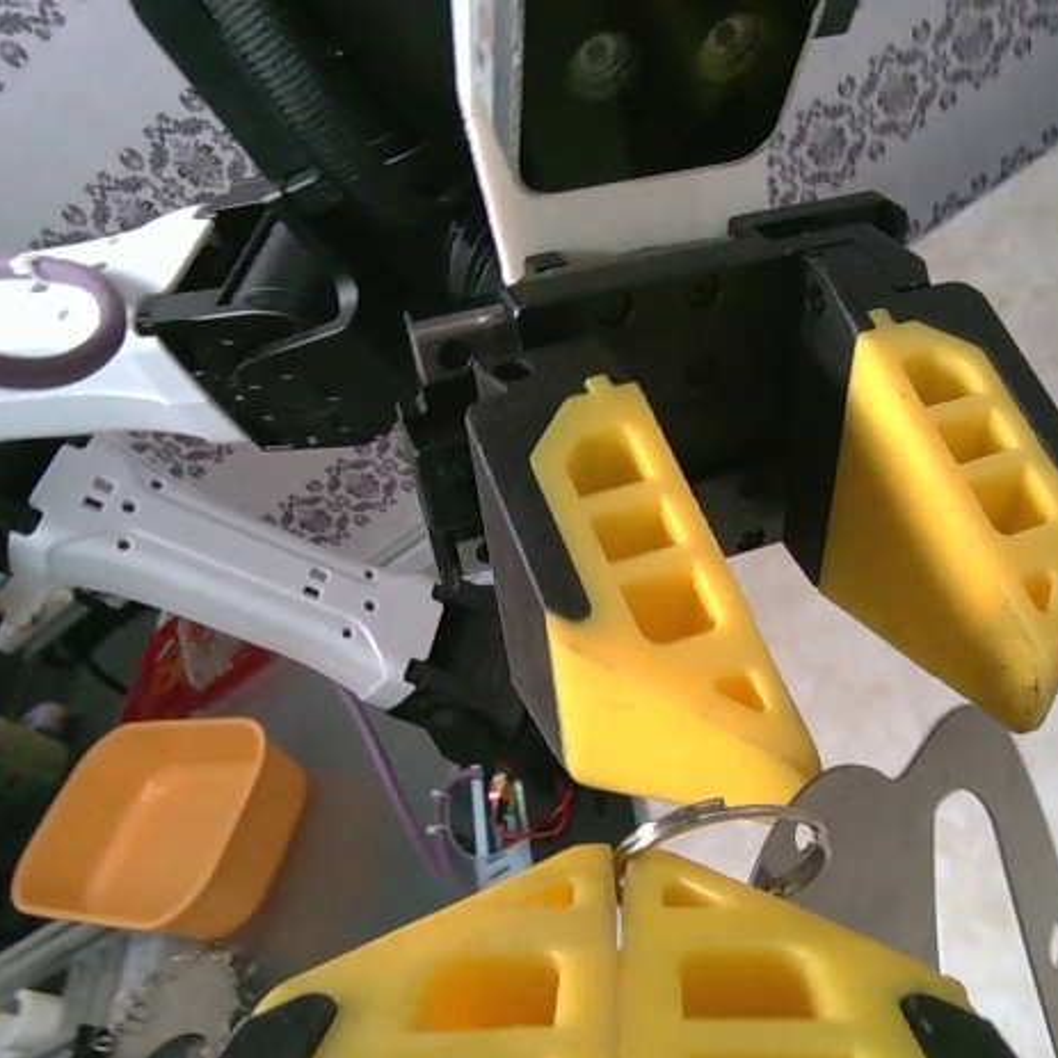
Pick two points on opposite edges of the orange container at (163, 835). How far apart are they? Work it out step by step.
Actual size ≈ 16.6 cm
Opposite edges: (146, 929), (176, 721)
Size in pixels = sqrt((176 - 146)^2 + (929 - 721)^2) = 210 px
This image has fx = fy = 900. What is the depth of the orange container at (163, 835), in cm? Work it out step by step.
Depth = focal length * actual size / size in pixels = 900 * 16.6 / 210 = 71.1 cm
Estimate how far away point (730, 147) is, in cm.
14.6
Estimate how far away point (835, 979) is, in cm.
6.6
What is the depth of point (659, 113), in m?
0.135
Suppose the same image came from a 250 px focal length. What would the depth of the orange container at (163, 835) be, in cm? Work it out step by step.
Depth = focal length * actual size / size in pixels = 250 * 16.6 / 210 = 19.8 cm
